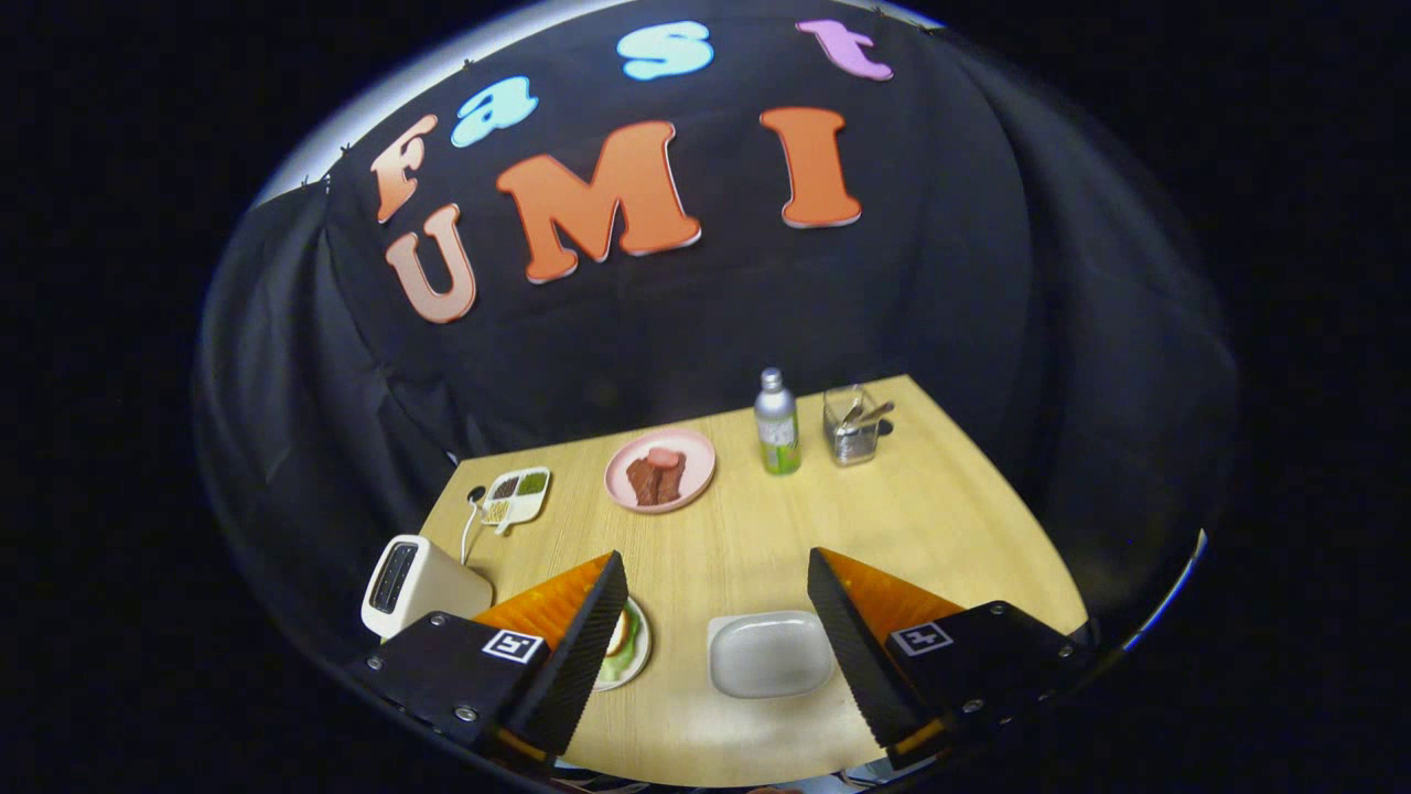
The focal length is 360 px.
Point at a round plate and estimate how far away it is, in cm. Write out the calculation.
Pixel: (678, 439)
Opposite edges: (607, 489), (714, 453)
Size in the image = √((714 − 607)² + (489 − 453)²) = 113 px
Real size ≈ 21.0 cm
Distance from the camera = focal length × real size / size in the image = 360 × 21.0 / 113 = 66.9 cm
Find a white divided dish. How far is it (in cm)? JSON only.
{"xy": [766, 648], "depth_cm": 32.2}
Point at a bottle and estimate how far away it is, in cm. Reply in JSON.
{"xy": [776, 411], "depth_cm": 49.5}
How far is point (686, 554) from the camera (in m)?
0.479
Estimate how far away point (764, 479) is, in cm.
58.3
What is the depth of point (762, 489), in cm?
56.3
